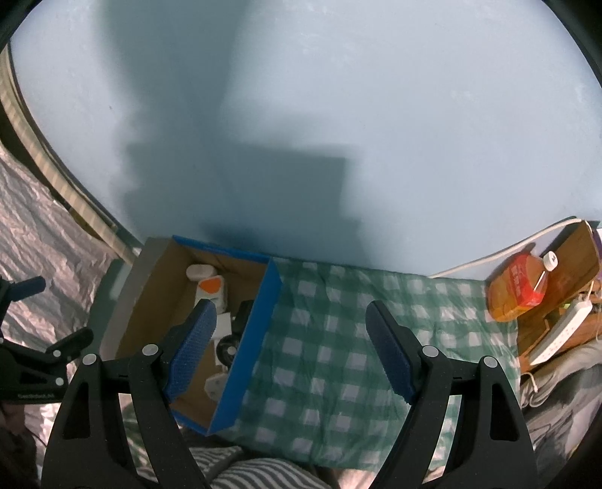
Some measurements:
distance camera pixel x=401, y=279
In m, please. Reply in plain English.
Looking through the camera, pixel x=401, y=279 is about 0.451m away.
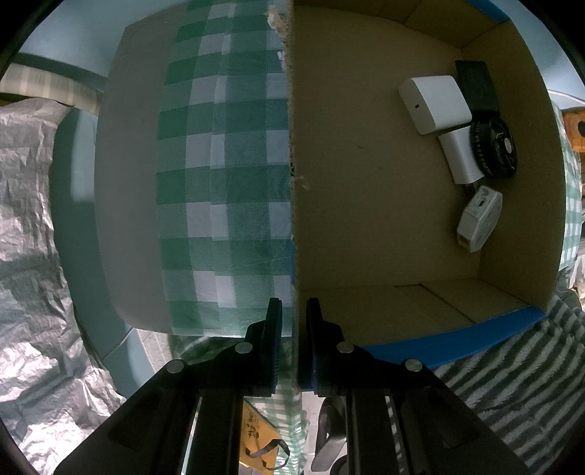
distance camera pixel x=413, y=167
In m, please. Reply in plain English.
Looking through the camera, pixel x=413, y=167 is about 0.174m away.
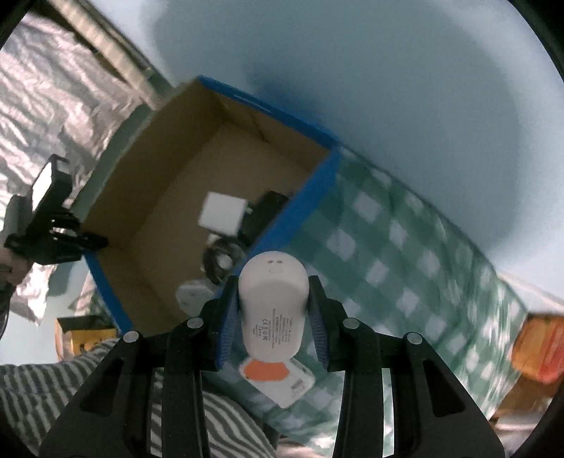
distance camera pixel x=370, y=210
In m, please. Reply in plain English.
Looking through the camera, pixel x=370, y=210 is about 0.267m away.
